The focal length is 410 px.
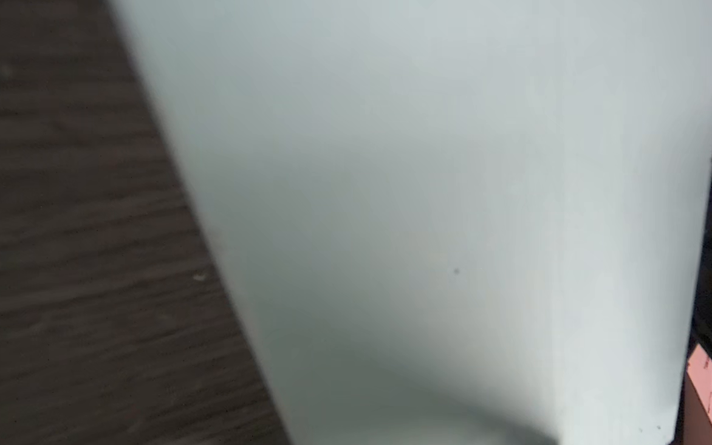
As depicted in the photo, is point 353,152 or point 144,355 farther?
point 144,355

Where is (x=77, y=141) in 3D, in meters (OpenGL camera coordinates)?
(-0.043, 0.012, -0.074)

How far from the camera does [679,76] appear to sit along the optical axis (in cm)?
6.5

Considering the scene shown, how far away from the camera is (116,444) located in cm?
8.7

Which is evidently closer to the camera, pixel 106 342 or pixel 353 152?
pixel 353 152

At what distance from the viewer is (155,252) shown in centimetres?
8.2

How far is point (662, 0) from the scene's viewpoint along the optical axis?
59 mm

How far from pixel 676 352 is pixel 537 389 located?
0.06 metres

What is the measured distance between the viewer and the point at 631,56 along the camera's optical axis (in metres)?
0.06

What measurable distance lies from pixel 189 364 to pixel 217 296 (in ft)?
0.05

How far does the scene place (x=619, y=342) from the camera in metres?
0.08

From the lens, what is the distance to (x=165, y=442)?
0.09 meters

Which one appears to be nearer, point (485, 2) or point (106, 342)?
point (485, 2)

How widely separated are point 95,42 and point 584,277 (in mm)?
89

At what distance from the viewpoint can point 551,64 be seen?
2.12 inches

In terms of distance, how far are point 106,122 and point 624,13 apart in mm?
82

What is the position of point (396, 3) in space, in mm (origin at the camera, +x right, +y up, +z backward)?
(5, 23, -47)

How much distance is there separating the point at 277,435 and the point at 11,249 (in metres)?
0.06

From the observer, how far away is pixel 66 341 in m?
0.08

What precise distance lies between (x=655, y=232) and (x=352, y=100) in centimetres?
7.3

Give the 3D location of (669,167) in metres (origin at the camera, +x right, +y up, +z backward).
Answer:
(0.062, 0.010, -0.072)
